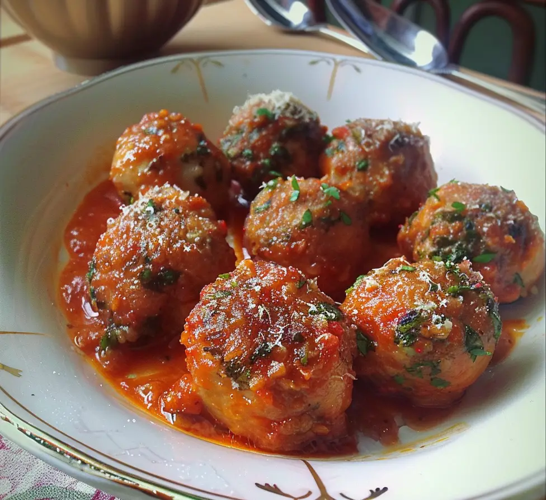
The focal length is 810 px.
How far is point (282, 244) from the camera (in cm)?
24.5
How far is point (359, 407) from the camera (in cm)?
21.9
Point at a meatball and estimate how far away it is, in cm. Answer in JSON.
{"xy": [272, 357], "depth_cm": 19.7}
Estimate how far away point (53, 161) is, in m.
0.276
